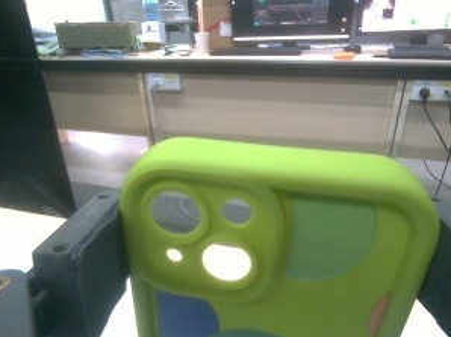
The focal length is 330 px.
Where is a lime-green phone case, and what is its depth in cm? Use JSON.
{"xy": [282, 236], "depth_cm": 8.0}
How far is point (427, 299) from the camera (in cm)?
8.5
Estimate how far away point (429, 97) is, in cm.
129.8
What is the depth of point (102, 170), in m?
2.20
